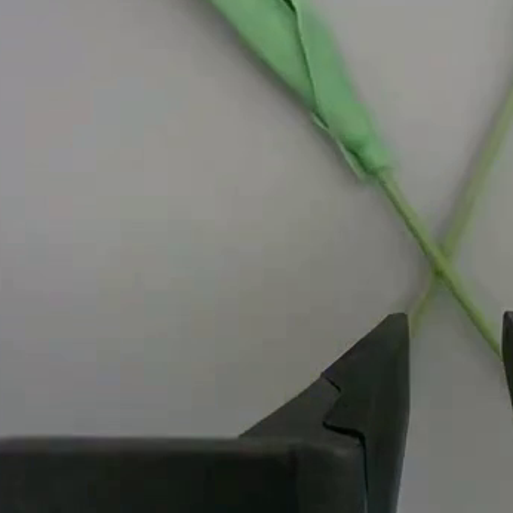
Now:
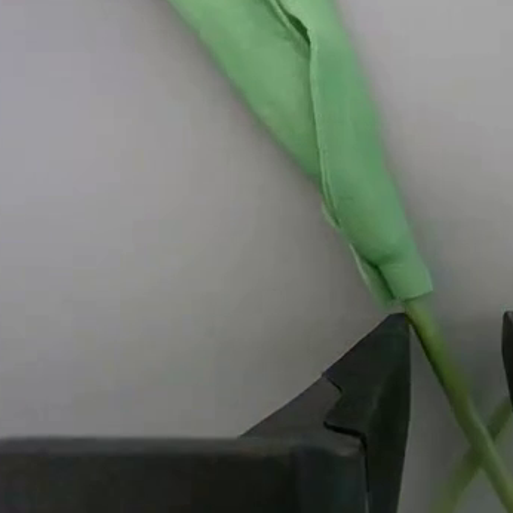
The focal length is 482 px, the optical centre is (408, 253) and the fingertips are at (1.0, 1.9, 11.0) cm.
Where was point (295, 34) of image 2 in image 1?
[284, 5]
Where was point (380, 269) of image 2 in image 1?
[357, 153]
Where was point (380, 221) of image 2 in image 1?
[353, 122]
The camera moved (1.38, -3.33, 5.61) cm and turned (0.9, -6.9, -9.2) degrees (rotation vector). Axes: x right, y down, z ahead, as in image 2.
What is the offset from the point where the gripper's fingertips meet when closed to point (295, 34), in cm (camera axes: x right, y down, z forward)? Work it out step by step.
Match in image 1: (284, 5)
Lens distortion: small
With the camera's turn undone = (284, 5) rotated by (-0.9, 6.9, 9.2) degrees = (384, 7)
Shift in x = 384 - 295 = 89 px
Pixels from centre = 384 - 408 = -24 px
Depth = (focal length × move right - pixels from centre × move ahead) / shift = (482 × 1.38 - (-24) × 5.61) / 89 = (665.16 - (-134.64)) / 89 = 799.8 / 89 = 9.0 cm
Right of the camera = (x - centre x) × depth / focal length = (295 - 408) × 9.0 / 482 = -2.1 cm
Down from the camera = (y - centre y) × depth / focal length = (34 - 253) × 9.0 / 482 = -4.1 cm
Offset = (right, down, depth) - fingertips = (-2.1, -4.1, 9.0) - (1.0, 1.9, 11.0) = (-3.1, -6.0, -2.0) cm
Would the fingertips close on that exact spot? no
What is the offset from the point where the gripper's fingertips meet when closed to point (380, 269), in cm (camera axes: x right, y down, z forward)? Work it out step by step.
Match in image 1: (357, 153)
Lens distortion: small
With the camera's turn undone = (357, 153) rotated by (-0.9, 6.9, 9.2) degrees = (431, 159)
Shift in y = 159 - 269 = -110 px
Pixels from centre = 159 - 253 = -94 px
Depth = (focal length × move down - pixels from centre × move ahead) / shift = (482 × (-3.33) - (-94) × 5.61) / (-110) = (-1605.06 - (-527.34)) / (-110) = -1077.72 / (-110) = 9.8 cm
Right of the camera = (x - centre x) × depth / focal length = (380 - 408) × 9.8 / 482 = -0.6 cm
Down from the camera = (y - centre y) × depth / focal length = (269 - 253) × 9.8 / 482 = 0.3 cm
Offset = (right, down, depth) - fingertips = (-0.6, 0.3, 9.8) - (1.0, 1.9, 11.0) = (-1.6, -1.6, -1.2) cm
Would the fingertips close on that exact spot? no
